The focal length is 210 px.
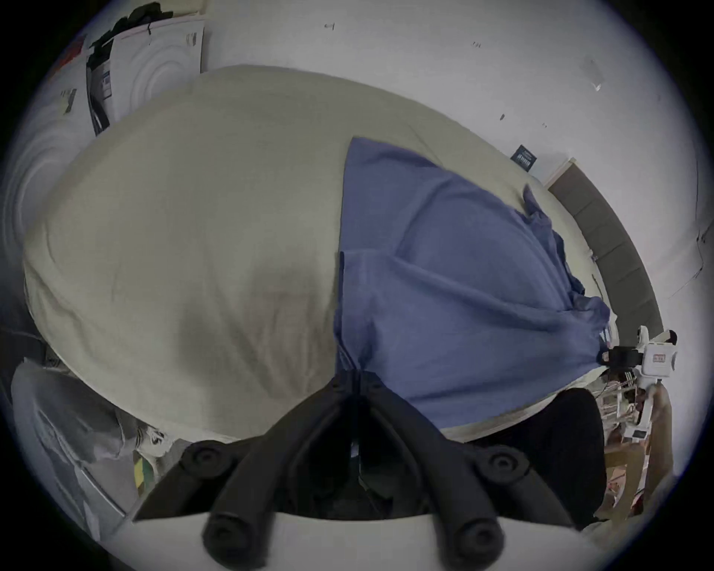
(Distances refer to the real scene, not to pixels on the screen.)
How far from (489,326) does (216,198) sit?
310 mm

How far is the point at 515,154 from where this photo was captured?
0.88 meters

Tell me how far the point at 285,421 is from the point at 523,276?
337 millimetres

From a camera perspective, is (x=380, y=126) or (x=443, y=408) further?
(x=380, y=126)

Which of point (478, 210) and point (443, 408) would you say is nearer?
point (443, 408)

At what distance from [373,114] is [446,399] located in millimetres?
542

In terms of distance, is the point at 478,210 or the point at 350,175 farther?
the point at 478,210

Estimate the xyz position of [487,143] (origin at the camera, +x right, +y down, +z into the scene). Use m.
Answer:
(0.662, -0.726, 0.774)

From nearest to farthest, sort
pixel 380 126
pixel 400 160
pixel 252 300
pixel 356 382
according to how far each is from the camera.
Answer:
pixel 356 382, pixel 252 300, pixel 400 160, pixel 380 126

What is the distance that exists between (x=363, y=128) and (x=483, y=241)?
0.29 meters

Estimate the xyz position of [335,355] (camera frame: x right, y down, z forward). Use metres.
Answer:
(-0.016, 0.052, 0.150)

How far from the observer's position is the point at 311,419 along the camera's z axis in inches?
2.62

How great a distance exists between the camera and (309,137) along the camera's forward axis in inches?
9.97

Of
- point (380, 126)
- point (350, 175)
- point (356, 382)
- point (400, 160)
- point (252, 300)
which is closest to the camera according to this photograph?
point (356, 382)

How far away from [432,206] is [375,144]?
0.458 feet

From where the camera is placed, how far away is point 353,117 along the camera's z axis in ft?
1.09

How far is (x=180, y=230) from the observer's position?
14.0 cm

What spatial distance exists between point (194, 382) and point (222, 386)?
22 millimetres

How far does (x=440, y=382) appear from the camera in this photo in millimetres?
156

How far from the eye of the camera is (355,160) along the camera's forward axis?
0.25 metres

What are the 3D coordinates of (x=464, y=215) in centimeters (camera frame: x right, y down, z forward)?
(15.1, -10.1, 26.4)

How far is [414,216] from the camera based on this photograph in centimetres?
22.6

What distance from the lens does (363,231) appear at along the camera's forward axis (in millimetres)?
197
